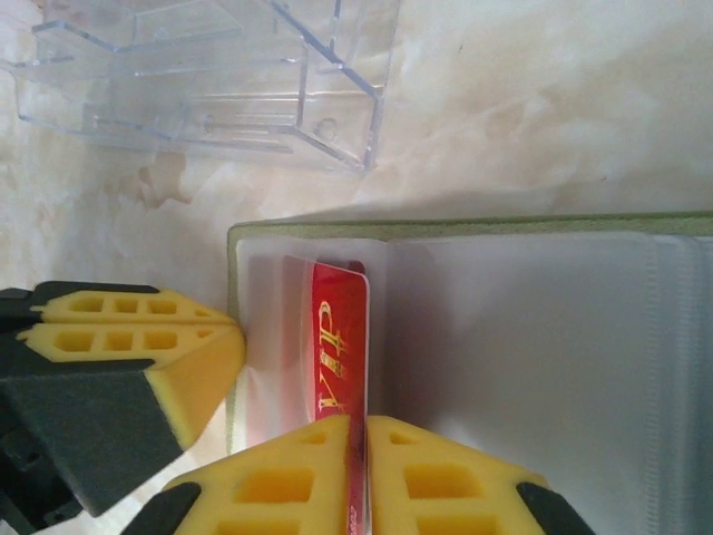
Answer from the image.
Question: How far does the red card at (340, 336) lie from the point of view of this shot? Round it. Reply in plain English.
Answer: The red card at (340, 336) sits about 10 centimetres away.

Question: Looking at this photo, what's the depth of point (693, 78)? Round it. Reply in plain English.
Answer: Close to 8 centimetres.

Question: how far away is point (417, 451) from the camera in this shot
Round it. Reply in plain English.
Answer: Estimated at 7 centimetres.

